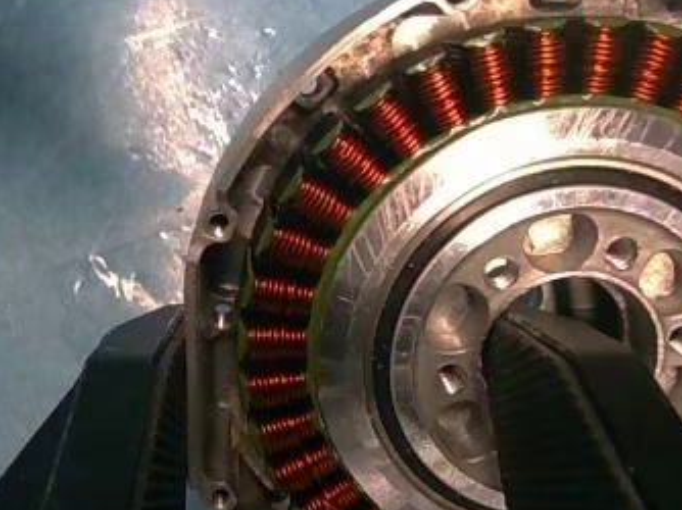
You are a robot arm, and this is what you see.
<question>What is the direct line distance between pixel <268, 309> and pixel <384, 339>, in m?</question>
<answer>0.015 metres</answer>
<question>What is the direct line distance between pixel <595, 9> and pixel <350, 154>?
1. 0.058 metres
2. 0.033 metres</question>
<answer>2. 0.033 metres</answer>
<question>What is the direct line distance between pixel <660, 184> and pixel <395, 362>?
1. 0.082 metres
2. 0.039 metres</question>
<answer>2. 0.039 metres</answer>
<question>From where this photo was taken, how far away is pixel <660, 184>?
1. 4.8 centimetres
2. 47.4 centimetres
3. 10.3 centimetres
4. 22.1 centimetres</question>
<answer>3. 10.3 centimetres</answer>
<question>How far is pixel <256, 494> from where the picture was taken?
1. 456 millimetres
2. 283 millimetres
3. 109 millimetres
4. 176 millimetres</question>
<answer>3. 109 millimetres</answer>
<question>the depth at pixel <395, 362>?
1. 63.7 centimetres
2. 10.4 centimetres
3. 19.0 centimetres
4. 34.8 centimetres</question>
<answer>2. 10.4 centimetres</answer>
